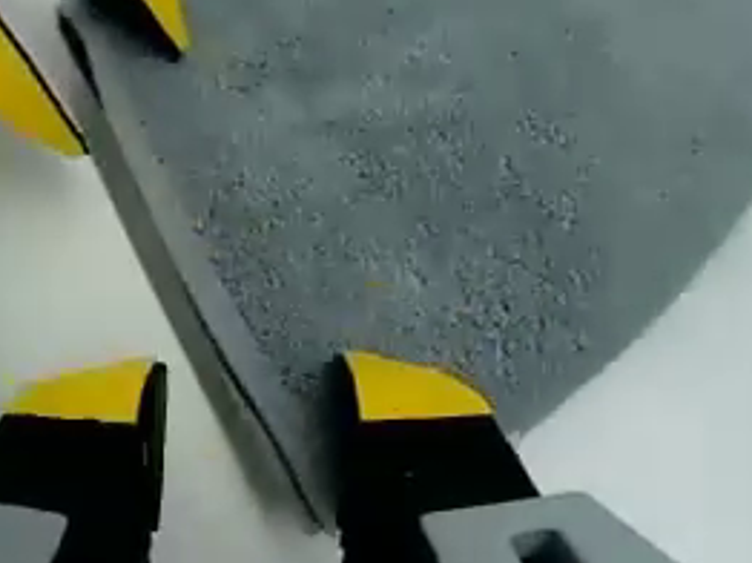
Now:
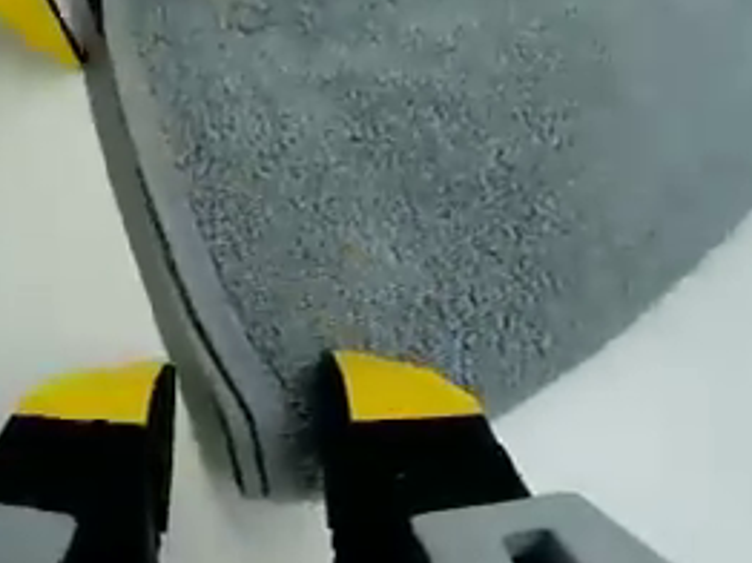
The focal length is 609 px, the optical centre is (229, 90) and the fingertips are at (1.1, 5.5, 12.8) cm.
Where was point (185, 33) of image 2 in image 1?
[184, 101]
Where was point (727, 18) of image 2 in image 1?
out of view
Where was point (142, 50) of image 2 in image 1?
[144, 124]
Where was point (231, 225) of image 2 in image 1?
[253, 279]
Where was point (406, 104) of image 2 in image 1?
[408, 133]
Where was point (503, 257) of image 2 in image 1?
[528, 262]
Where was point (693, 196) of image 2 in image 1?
[715, 163]
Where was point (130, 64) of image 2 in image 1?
[136, 141]
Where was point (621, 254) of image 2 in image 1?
[648, 237]
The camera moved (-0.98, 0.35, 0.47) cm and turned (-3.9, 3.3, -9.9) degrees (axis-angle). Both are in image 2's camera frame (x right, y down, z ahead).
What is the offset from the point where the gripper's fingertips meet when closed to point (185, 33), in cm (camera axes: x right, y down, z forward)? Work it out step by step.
In image 1: (184, 101)
Lens distortion: small
Without the rotation = (184, 101) rotated by (3.9, -3.3, 9.9) degrees = (151, 49)
Disparity in x = 151 - 185 = -34 px
Pixels from centre = 151 - 229 = -78 px
Depth = (focal length * move right - pixels from centre * move ahead) / disparity = (609 * (-0.98) - (-78) * 0.47) / (-34) = (-596.82 - (-36.66)) / (-34) = -560.16 / (-34) = 16.5 cm
Right of the camera = (x - centre x) * depth / focal length = (185 - 229) * 16.5 / 609 = -1.2 cm
Down from the camera = (y - centre y) * depth / focal length = (33 - 90) * 16.5 / 609 = -1.5 cm
From the fingertips = (right, down, depth) - fingertips = (-1.2, -1.5, 16.5) - (1.1, 5.5, 12.8) = (-2.3, -7.0, 3.7) cm
Between the fingers? no
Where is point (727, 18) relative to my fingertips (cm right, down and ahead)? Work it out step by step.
In image 1: out of view, so can't triangulate
Depth: about 18.4 cm
Right of the camera: about 20.1 cm
Down from the camera: about -2.9 cm
From the fingertips = (right, down, depth) - fingertips = (20.1, -2.9, 18.4) - (1.1, 5.5, 12.8) = (19.0, -8.4, 5.6) cm
Between the fingers? no
